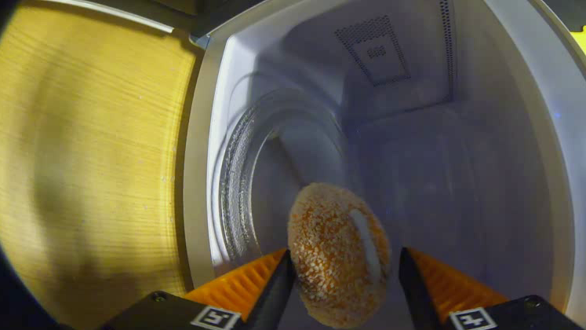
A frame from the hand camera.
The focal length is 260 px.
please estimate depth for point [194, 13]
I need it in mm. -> 147
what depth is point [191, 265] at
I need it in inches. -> 5.8
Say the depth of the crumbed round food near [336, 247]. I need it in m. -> 0.125
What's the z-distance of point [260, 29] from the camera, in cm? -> 16.5
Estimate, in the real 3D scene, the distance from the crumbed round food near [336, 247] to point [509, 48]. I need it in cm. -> 14.5
